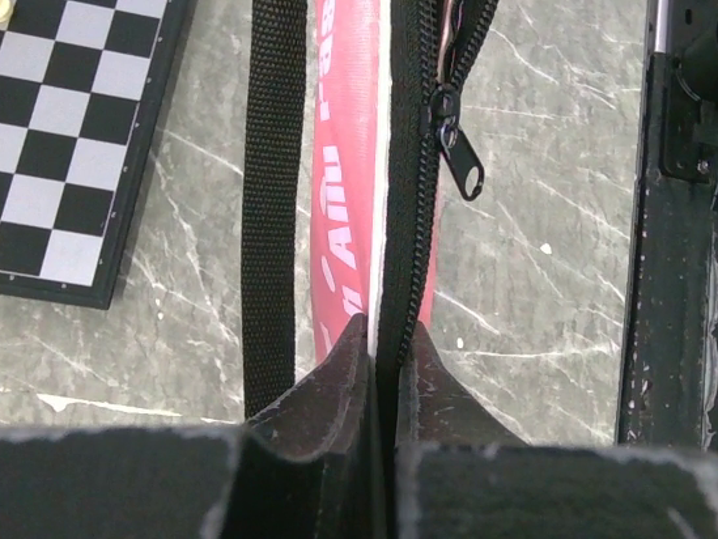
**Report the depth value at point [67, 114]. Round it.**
44 cm

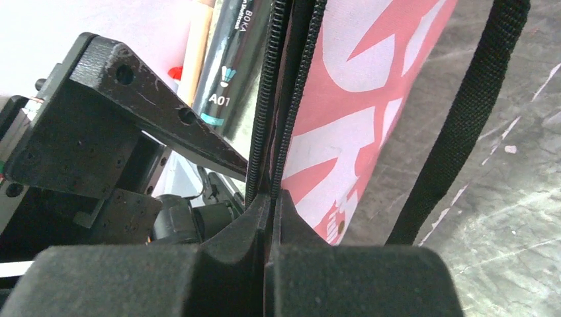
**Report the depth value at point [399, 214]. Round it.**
27 cm

